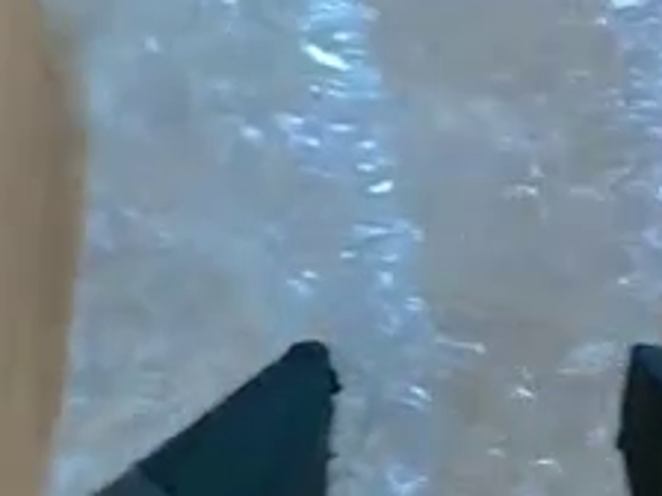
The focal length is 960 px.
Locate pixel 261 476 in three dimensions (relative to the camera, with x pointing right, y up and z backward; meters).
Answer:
(-0.005, -0.017, -0.073)

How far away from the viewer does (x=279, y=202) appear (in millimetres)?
163

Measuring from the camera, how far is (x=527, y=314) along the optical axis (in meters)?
0.161

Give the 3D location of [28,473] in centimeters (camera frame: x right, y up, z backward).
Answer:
(-4.8, -3.6, -15.8)

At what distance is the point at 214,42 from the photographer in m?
0.166

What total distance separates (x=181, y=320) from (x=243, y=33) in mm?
50

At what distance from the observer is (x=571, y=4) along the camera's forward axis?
0.166 m

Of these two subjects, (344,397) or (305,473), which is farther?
(344,397)

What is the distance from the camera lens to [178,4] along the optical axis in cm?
16.7

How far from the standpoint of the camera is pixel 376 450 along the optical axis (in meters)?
0.159

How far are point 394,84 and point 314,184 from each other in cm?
2.2

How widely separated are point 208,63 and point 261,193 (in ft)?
0.079

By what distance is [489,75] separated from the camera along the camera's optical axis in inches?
6.50

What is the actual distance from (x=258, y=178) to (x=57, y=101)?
0.117 feet

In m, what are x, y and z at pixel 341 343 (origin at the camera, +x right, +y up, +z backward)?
(0.002, -0.016, -0.161)

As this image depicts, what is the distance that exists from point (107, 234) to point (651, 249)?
92mm

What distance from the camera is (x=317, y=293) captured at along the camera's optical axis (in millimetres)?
162

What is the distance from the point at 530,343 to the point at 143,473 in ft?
0.323

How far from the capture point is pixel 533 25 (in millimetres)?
166
